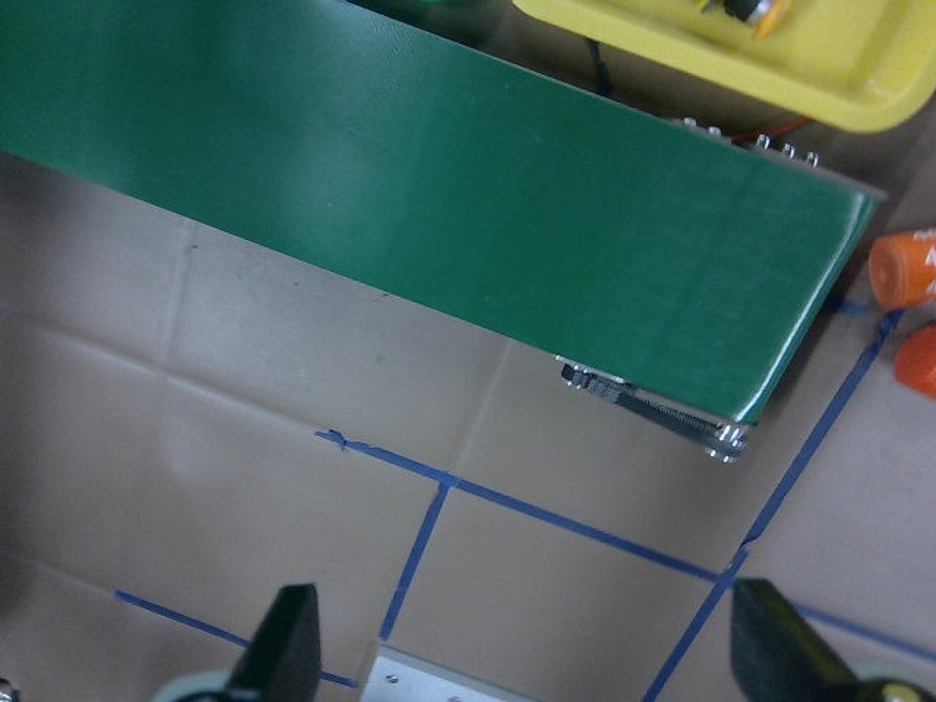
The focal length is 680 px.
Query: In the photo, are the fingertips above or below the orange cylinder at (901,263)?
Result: In the photo, the fingertips are below the orange cylinder at (901,263).
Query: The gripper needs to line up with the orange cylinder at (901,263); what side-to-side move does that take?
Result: That's 24.5 centimeters right.
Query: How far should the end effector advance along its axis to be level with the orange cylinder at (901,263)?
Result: That'd be 25.8 centimeters.
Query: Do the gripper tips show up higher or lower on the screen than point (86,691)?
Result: In the shot, the gripper tips appear higher than point (86,691).
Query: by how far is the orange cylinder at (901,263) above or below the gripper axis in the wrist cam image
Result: 8.2 centimeters up relative to the gripper axis.
